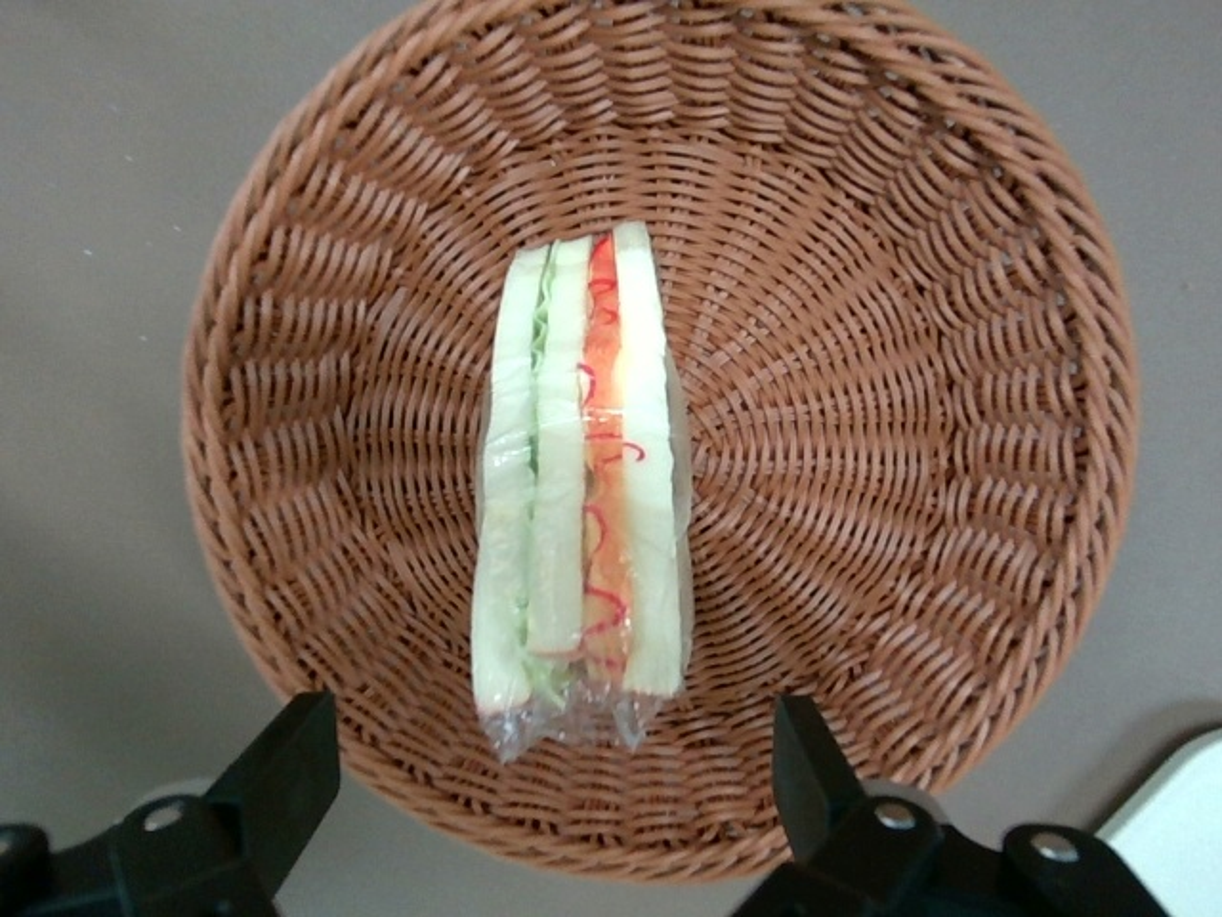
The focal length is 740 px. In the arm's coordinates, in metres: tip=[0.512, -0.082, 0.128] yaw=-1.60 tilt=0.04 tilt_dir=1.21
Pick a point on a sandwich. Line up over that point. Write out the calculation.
Sandwich: pixel (583, 478)
Going straight down, the gripper lands at: (561, 703)
Gap right in the image ≈ 0.004 m
Gap up in the image ≈ 0.047 m
Image right, in the arm's axes = (cos(yaw), sin(yaw)) = (cos(-1.60), sin(-1.60)) = (-0.029, -1.000)
Image up, in the arm's axes = (-sin(yaw), cos(yaw)) = (1.000, -0.029)
Move = gap right × image right + gap up × image up = 0.004 × (-0.029, -1.000) + 0.047 × (1.000, -0.029) = (0.047, -0.005) m
New position = tip + move = (0.512, -0.082) + (0.047, -0.005) = (0.559, -0.087) m
Length of the move = √(0.047² + (-0.005)²) = 0.047 m
Already lined up (within 0.02 m)? 0.047 ≥ 0.02, so no
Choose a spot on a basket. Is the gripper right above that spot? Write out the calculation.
Basket: pixel (917, 383)
Going straight down, the gripper lands at: (561, 703)
Gap right in the image ≈ 0.115 m
Gap up in the image ≈ 0.065 m
Image right, in the arm's axes = (cos(yaw), sin(yaw)) = (cos(-1.60), sin(-1.60)) = (-0.029, -1.000)
Image up, in the arm's axes = (-sin(yaw), cos(yaw)) = (1.000, -0.029)
Move = gap right × image right + gap up × image up = 0.115 × (-0.029, -1.000) + 0.065 × (1.000, -0.029) = (0.062, -0.117) m
New position = tip + move = (0.512, -0.082) + (0.062, -0.117) = (0.574, -0.199) m
Length of the move = √(0.062² + (-0.117)²) = 0.132 m
Lined up (within 0.02 m)? 0.132 ≥ 0.02, so no
